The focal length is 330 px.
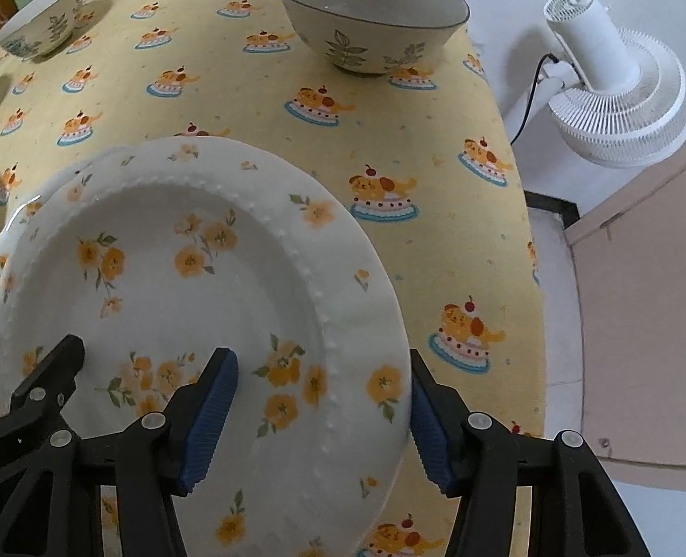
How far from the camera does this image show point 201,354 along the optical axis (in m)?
0.137

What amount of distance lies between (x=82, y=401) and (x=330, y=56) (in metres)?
0.238

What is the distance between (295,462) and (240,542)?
4.7cm

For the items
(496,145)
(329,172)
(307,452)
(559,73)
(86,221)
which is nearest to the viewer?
(307,452)

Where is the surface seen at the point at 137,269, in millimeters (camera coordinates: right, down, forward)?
(-100, -4, 139)

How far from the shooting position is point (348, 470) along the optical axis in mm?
94

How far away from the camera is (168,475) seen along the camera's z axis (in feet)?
0.194

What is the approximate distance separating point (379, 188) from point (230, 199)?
86 mm

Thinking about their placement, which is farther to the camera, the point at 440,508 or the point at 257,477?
the point at 440,508

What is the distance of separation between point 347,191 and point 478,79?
17.1 centimetres

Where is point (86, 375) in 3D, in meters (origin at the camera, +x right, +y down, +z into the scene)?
(-0.123, 0.048, 0.120)

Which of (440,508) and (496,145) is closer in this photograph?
(440,508)

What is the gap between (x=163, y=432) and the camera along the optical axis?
0.227 feet

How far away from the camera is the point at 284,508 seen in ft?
0.317

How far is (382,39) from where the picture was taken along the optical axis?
14.3 cm

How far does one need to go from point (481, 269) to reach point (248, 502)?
0.162 meters

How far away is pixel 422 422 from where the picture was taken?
0.090 meters

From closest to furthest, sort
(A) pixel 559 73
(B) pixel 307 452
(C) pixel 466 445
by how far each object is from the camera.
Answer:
(C) pixel 466 445
(B) pixel 307 452
(A) pixel 559 73

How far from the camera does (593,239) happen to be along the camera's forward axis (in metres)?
0.916

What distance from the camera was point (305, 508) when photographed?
9.2cm

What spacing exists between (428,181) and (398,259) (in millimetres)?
55

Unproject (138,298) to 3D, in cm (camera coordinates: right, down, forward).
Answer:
(-9.8, 1.0, 13.8)

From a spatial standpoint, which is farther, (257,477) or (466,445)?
(257,477)
